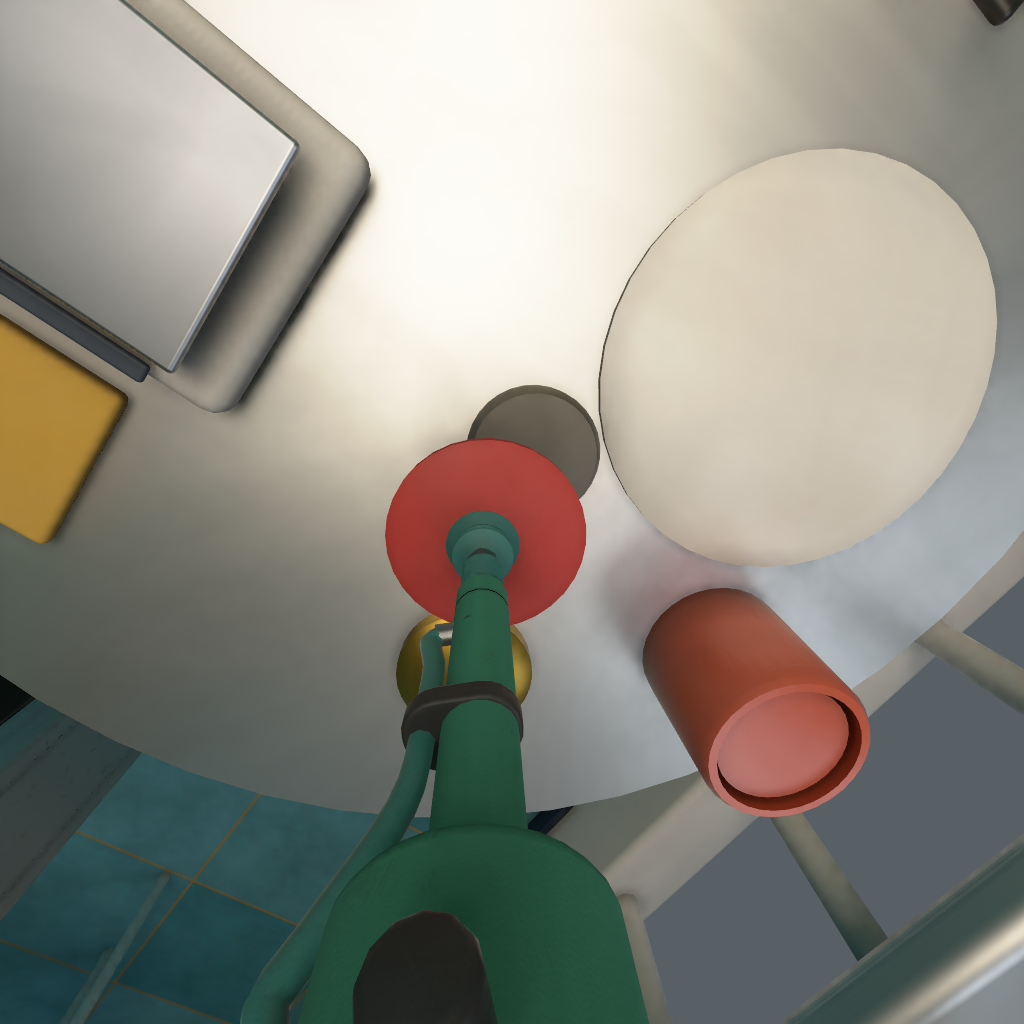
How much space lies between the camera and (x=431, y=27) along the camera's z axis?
0.27 m

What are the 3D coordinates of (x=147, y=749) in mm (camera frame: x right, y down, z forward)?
(-284, 185, 394)

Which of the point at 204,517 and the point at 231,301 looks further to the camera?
the point at 204,517

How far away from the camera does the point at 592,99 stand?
0.28 m

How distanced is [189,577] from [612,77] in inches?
15.96

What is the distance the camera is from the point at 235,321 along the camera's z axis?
0.28m

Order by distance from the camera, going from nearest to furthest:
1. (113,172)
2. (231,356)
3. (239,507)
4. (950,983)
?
(113,172)
(231,356)
(239,507)
(950,983)

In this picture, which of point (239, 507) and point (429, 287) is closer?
point (429, 287)

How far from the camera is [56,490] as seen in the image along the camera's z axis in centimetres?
31.8

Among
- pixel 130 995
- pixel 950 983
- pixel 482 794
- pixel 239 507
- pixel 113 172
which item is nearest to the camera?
pixel 482 794

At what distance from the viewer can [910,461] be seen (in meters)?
0.34

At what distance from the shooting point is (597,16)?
0.883ft

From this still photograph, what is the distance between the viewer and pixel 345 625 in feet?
1.22

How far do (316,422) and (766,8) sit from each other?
1.122 feet

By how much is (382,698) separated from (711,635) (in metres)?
0.25

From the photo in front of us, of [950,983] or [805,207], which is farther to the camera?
[950,983]

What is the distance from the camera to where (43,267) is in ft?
0.80

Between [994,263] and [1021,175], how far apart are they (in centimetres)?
4.8

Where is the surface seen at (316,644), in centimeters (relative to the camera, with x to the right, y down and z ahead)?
(-14.4, 9.8, 37.4)

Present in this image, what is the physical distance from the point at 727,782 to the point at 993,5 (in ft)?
1.52

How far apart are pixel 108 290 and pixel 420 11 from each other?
214 mm

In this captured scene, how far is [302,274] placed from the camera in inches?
10.93

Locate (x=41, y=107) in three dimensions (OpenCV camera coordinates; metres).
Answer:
(-0.208, -0.178, 0.224)
